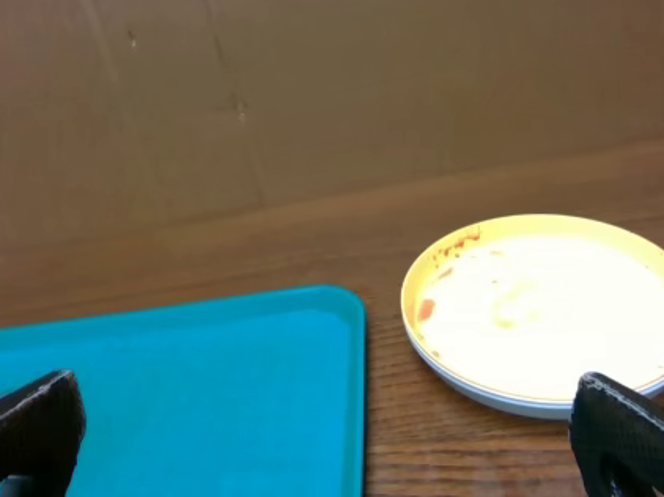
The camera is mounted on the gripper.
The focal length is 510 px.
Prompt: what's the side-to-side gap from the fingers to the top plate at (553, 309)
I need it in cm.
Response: Right by 15.5 centimeters

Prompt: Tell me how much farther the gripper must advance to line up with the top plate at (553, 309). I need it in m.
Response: 0.219 meters

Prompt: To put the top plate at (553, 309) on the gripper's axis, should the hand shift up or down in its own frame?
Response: Down

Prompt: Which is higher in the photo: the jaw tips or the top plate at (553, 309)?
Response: The top plate at (553, 309)

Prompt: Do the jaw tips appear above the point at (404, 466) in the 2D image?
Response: Yes

